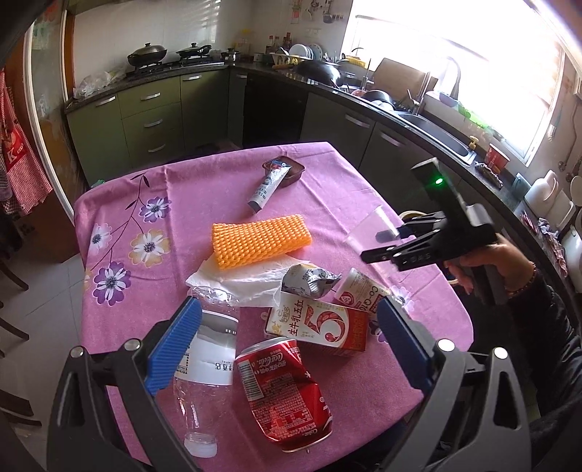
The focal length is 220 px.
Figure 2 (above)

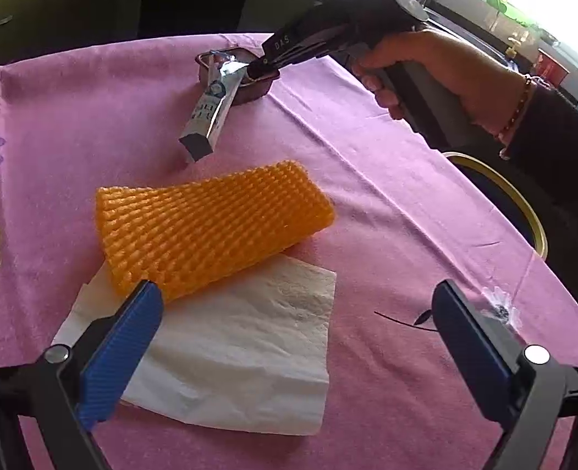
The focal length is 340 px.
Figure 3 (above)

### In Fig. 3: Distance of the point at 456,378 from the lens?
0.188 m

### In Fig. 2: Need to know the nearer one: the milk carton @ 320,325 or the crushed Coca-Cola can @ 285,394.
the crushed Coca-Cola can

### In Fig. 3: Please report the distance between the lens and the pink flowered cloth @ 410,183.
0.307 m

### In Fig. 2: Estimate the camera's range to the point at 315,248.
0.344 m

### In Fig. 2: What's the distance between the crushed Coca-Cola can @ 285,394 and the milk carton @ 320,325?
0.088 m

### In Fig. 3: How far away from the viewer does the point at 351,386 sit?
0.170 m

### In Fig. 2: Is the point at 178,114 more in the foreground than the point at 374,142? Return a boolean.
false

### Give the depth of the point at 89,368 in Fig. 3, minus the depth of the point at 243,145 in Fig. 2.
-1.578 m

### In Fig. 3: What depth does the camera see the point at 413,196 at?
0.294 m

